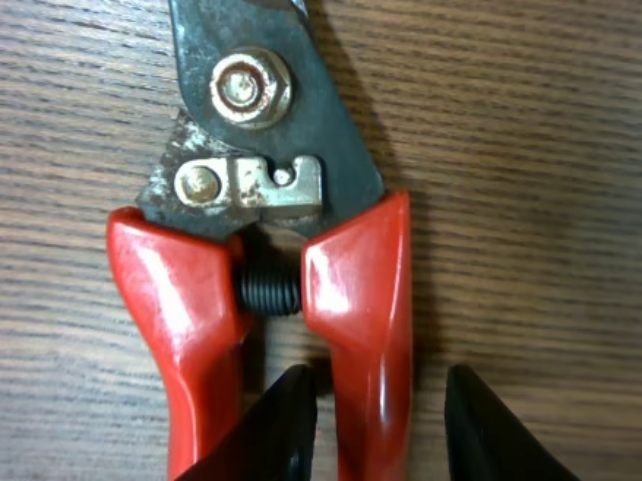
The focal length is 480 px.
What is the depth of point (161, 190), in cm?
7.8
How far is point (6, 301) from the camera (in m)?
0.09
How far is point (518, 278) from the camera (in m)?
0.09
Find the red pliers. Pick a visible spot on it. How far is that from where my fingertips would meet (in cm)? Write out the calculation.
Where the fingertips would meet: pixel (382, 387), depth ≈ 9.5 cm
Red pliers: pixel (265, 161), depth ≈ 7.5 cm
Ahead = object depth - fingertip depth = 7.5 - 9.5 = -2.0 cm
Right of the fingertips ≈ -1.8 cm
Down from the fingertips ≈ -4.3 cm
Straight-line distance = √(ahead² + right² + down²) = √((-2.0)² + (-1.8)² + (-4.3)²) = 5.1 cm
